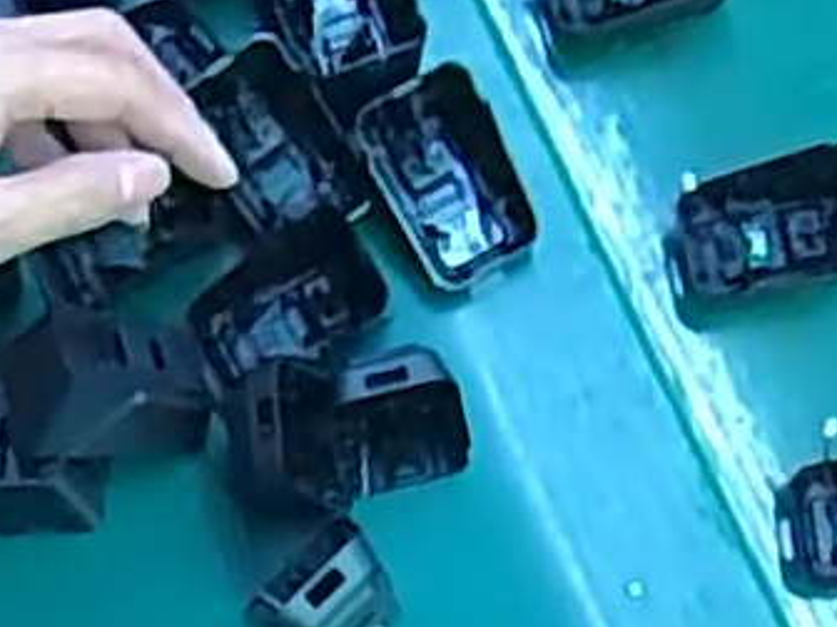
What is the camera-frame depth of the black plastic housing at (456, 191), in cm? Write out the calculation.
Opposite edges: (398, 88), (499, 268)
Physical span across the view ≈ 7.1 cm
Span in pixels = sqrt((499 - 398)^2 + (268 - 88)^2) = 206 px
Focal length ≈ 1600 px
Depth = focal length * physical span / span in pixels = 1600 * 7.1 / 206 = 55.1 cm
